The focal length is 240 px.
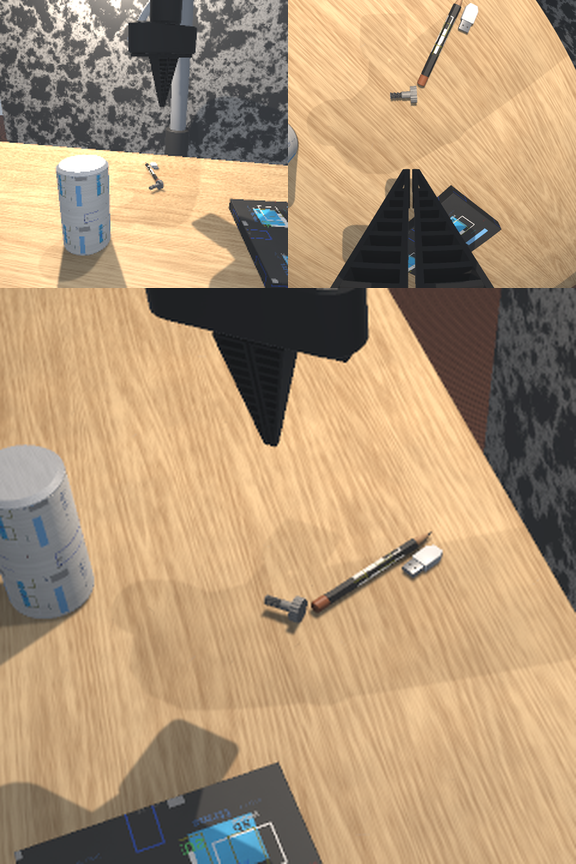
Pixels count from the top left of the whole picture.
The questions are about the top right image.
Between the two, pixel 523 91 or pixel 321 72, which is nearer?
pixel 321 72

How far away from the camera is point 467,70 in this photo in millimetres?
269

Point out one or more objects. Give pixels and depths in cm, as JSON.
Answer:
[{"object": "bolt", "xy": [406, 94], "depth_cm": 25.9}, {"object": "plug", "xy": [468, 17], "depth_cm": 23.7}, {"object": "pencil", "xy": [439, 43], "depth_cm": 24.4}]

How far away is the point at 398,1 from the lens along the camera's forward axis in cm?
22.8

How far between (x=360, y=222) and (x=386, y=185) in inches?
3.35

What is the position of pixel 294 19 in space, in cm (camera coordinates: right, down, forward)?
(-15.8, -14.7, 21.7)

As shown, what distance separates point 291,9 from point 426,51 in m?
0.172

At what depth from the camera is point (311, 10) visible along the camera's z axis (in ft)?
0.712

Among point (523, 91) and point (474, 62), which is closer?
point (474, 62)

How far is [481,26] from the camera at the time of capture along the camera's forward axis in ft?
0.817

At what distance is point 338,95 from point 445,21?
15.0 centimetres

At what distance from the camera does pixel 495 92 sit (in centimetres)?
28.3

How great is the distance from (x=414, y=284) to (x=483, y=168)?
29.1cm

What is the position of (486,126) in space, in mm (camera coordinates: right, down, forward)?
(70, -22, 301)

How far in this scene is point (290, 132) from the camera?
0.259 metres

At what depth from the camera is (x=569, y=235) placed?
424 millimetres

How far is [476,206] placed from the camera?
34.4 centimetres

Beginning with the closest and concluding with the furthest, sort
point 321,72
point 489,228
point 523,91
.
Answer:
point 321,72, point 523,91, point 489,228
